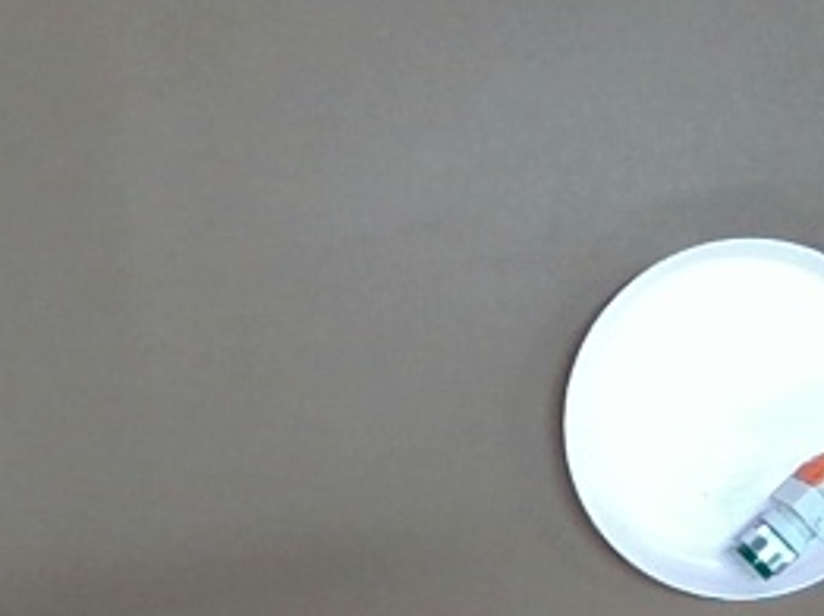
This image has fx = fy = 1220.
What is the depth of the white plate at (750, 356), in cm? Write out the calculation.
Actual size ≈ 18.4 cm
Edge pixels: (743, 240), (743, 598)
Apparent size = 598 − 240 = 358 px
Depth = focal length × actual size ÷ apparent size = 1220 × 18.4 ÷ 358 = 62.7 cm
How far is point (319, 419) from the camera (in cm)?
63.7
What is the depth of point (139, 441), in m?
0.640
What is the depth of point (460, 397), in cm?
63.5
